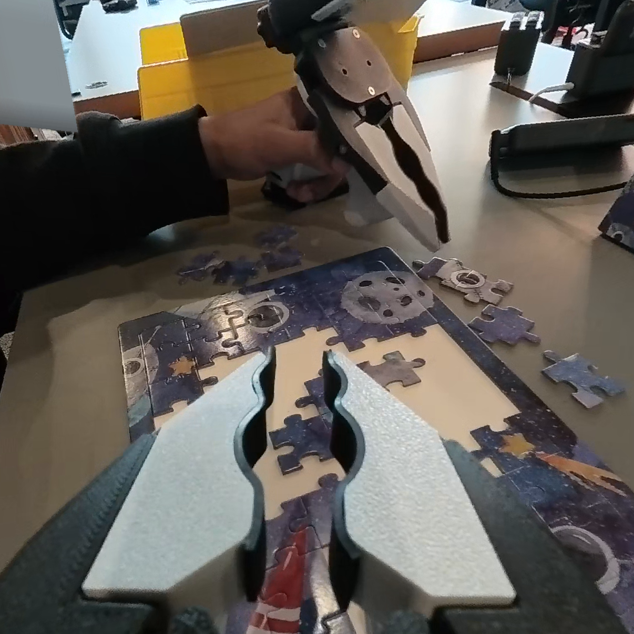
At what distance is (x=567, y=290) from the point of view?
0.299m

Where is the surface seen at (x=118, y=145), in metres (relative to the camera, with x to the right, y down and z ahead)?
(-0.154, -0.126, 0.353)

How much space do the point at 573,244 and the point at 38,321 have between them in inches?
16.07

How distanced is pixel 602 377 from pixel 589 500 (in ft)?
0.267

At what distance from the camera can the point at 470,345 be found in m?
0.264

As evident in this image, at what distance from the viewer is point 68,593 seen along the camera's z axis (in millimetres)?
55

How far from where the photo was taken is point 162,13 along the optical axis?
1257 mm

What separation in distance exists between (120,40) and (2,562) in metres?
1.098

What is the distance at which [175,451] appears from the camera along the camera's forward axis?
8.5cm

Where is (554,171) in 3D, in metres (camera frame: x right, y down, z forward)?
(0.220, -0.126, 0.435)

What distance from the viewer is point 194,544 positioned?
0.064 m

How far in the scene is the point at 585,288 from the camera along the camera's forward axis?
0.299m

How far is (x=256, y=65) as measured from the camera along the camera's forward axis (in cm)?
45.2

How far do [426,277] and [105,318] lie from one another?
0.780 ft

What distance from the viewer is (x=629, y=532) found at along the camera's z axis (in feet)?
0.556

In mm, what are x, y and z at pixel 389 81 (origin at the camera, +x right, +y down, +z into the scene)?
(50, -157, 334)

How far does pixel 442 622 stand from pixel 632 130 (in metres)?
0.478
